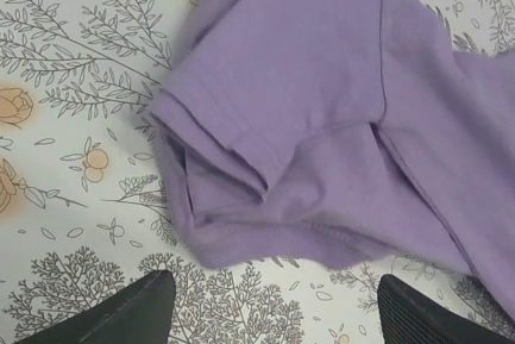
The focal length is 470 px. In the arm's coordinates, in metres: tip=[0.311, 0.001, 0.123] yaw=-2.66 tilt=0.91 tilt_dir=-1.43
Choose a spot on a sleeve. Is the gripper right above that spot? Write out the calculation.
Sleeve: at (262, 141)
Spot straight below the gripper: (196, 255)
Error right in the image: about 0.025 m
Error up in the image: about 0.057 m
Image right, in the arm's axes = (cos(yaw), sin(yaw)) = (cos(-2.66), sin(-2.66)) = (-0.886, -0.463)
Image up, in the arm's axes = (-sin(yaw), cos(yaw)) = (0.463, -0.886)
Move = error right * image right + error up * image up = 0.025 * (-0.886, -0.463) + 0.057 * (0.463, -0.886) = (0.004, -0.062) m
New position = tip + move = (0.311, 0.001) + (0.004, -0.062) = (0.315, -0.061) m
Distance to move = sqrt(0.004^2 + (-0.062)^2) = 0.062 m
Lined up (within 0.02 m)? 0.062 >= 0.02, so no
